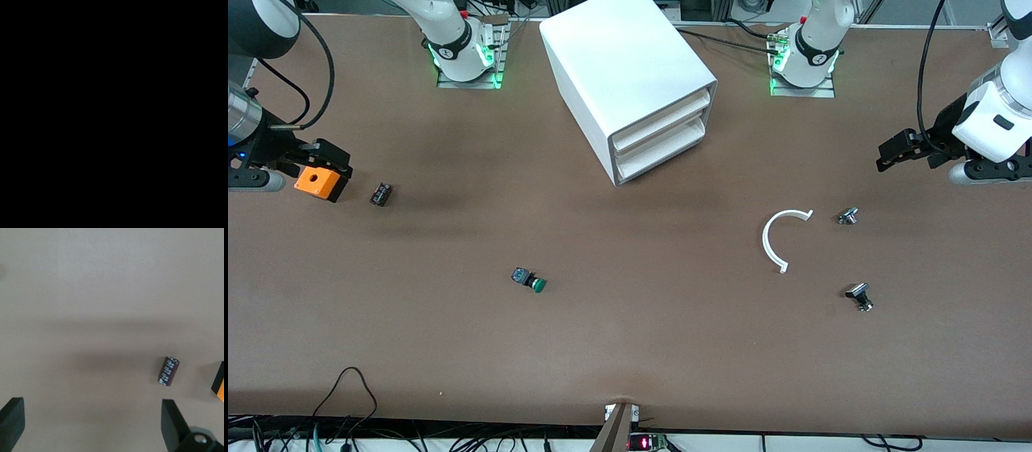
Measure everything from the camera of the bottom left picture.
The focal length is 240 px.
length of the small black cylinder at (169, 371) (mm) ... 67
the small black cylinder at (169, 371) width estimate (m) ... 0.032
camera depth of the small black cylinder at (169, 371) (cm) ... 52.5
